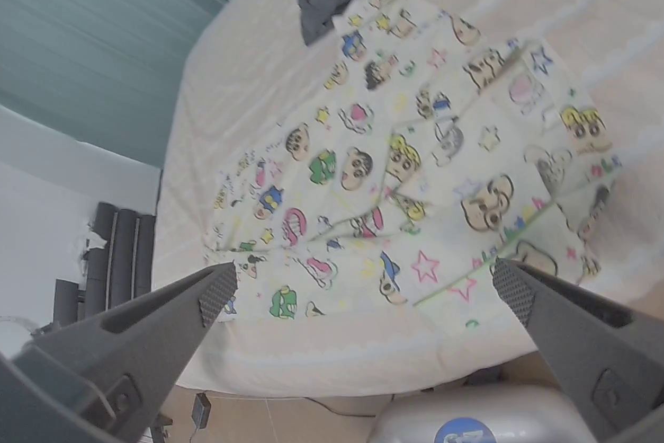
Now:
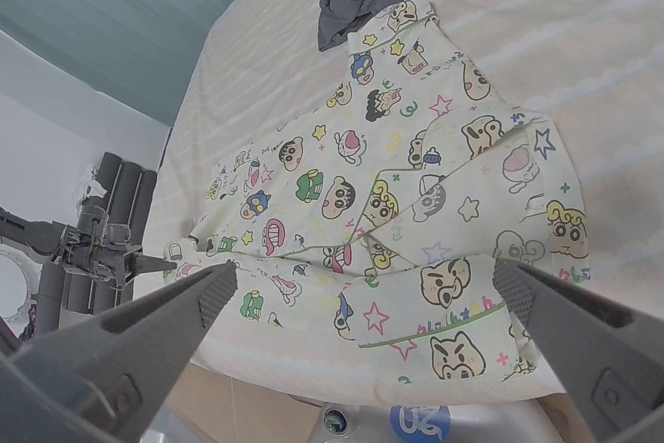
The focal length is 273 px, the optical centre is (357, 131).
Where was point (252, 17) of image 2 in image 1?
[229, 37]
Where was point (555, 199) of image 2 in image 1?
[567, 105]
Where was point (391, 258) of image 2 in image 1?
[424, 209]
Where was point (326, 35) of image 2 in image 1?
[310, 29]
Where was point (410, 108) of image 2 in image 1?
[408, 67]
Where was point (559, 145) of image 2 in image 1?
[557, 58]
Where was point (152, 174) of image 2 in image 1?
[149, 217]
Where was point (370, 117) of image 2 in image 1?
[371, 86]
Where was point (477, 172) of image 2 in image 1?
[488, 103]
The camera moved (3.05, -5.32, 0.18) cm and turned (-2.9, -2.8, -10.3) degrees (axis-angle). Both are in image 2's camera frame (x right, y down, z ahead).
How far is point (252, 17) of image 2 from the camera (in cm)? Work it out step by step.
Match in image 1: (229, 37)
Lens distortion: too large to triangulate
Depth ~ 93.2 cm
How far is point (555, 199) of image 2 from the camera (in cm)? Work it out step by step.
Match in image 1: (567, 105)
Lens distortion: too large to triangulate
Depth ~ 18.8 cm
